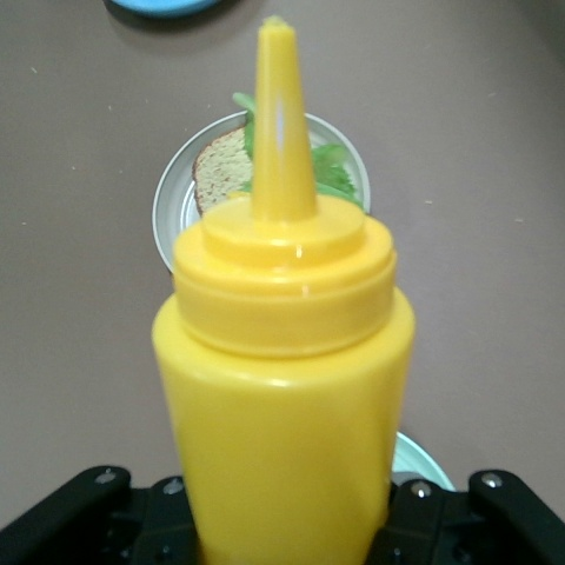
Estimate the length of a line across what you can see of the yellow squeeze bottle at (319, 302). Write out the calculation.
Actual span ≈ 4.6 cm
Endpoints: (174, 280), (413, 317)
Span in the image = √((413 - 174)² + (317 - 280)²) = 242 px
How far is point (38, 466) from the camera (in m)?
0.386
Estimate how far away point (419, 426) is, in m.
0.367
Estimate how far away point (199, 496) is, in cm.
9.2
